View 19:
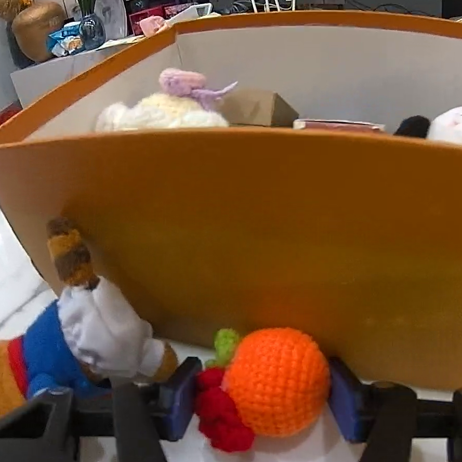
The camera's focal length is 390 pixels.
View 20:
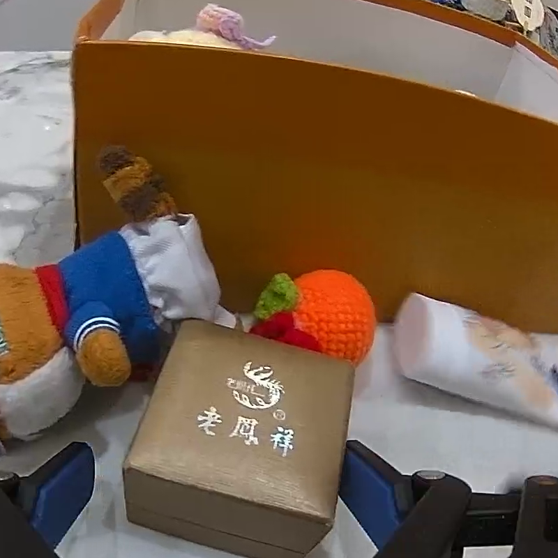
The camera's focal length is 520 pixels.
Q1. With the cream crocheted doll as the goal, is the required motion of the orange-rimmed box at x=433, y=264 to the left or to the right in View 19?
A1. left

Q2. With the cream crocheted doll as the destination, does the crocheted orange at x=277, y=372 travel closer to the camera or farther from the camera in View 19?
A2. farther

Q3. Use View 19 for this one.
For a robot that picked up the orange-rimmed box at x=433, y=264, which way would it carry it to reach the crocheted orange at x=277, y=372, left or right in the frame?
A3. left

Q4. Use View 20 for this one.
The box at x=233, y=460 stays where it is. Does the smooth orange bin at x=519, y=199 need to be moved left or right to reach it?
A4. left

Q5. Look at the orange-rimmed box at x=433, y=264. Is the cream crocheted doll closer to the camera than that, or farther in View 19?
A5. farther

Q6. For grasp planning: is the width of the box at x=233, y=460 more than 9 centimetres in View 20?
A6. No

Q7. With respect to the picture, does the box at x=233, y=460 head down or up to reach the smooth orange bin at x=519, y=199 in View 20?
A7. up

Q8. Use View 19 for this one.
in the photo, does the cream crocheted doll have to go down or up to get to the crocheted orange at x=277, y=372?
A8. down

